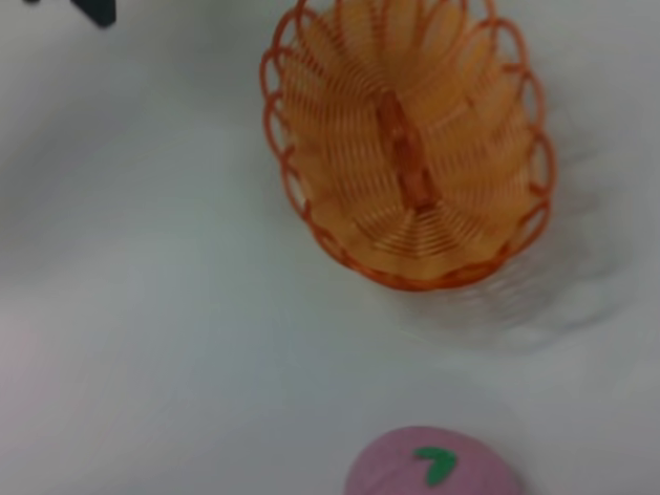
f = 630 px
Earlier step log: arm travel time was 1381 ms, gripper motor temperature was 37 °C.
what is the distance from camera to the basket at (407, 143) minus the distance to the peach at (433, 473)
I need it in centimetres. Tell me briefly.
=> The front-to-back separation from the peach at (433, 473) back to the basket at (407, 143) is 7.6cm.
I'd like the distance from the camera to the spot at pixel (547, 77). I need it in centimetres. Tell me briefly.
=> The camera is separated from the spot at pixel (547, 77) by 32.9cm.
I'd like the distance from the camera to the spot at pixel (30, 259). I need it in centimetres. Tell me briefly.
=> In camera coordinates, the spot at pixel (30, 259) has a depth of 33.8cm.
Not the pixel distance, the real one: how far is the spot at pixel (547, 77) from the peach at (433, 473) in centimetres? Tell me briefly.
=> The straight-line distance between the spot at pixel (547, 77) and the peach at (433, 473) is 20.6cm.
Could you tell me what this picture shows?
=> An oval woven basket sits on a pale surface, with a rounded pink object with a green mark partly visible at the bottom edge and a bit of something dark in the top left corner.
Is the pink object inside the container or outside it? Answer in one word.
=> Outside
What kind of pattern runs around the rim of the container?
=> Open, looping scallops
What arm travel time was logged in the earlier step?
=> 1381 ms
